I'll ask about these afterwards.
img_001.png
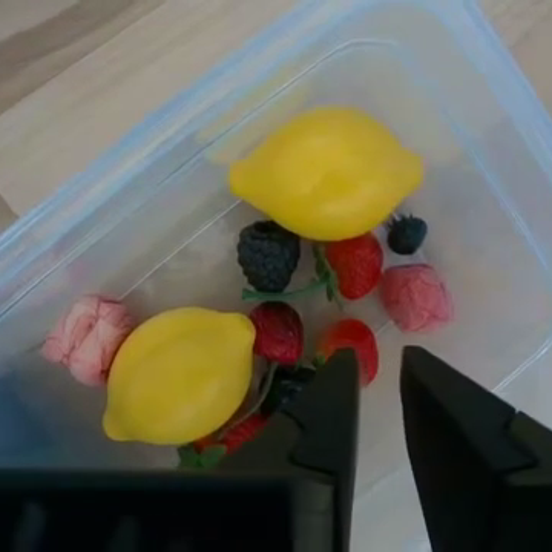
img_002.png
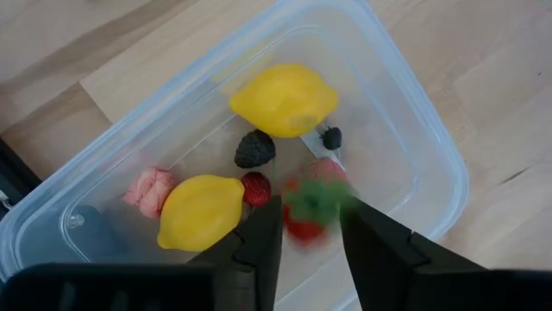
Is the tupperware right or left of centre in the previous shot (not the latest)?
Right
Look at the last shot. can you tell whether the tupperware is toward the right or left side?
Right
